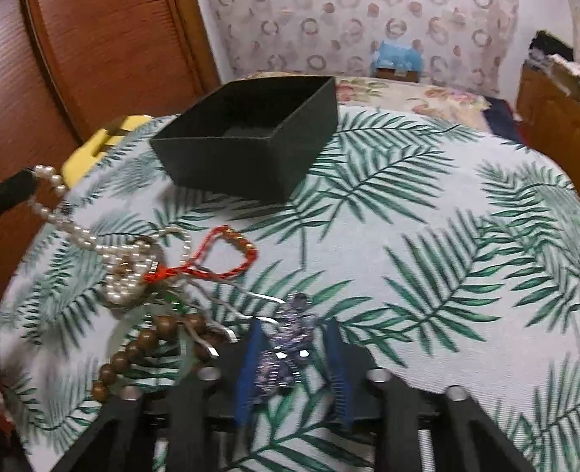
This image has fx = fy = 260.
Q1. Compute the depth of point 504,284 in camera coordinates. (in cm) Roughly is fine. Format: JSON
A1. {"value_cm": 12}

Q2. Compute the depth of point 154,400 in camera coordinates. (in cm) Roughly is fine. Format: JSON
A2. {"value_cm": 6}

Q3. Compute the depth of point 451,230 in camera coordinates. (in cm) Roughly is fine. Format: JSON
A3. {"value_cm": 15}

Q4. Compute the depth of point 353,241 in camera coordinates. (in cm) Roughly is fine. Format: JSON
A4. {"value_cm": 16}

Q5. Compute the depth of point 505,309 in camera coordinates. (in cm) Roughly is fine. Format: JSON
A5. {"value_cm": 11}

Q6. Compute the depth of point 152,359 in camera coordinates. (in cm) Roughly is fine. Format: JSON
A6. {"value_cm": 13}

Q7. I need the actual distance from point 154,400 to point 353,241, not the on-screen one. (in cm) Roughly is fine. Format: JSON
A7. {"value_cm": 14}

Q8. Work out how far point 468,161 is from the camera's viewpoint. (in cm) Roughly is fine. Format: JSON
A8. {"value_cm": 19}

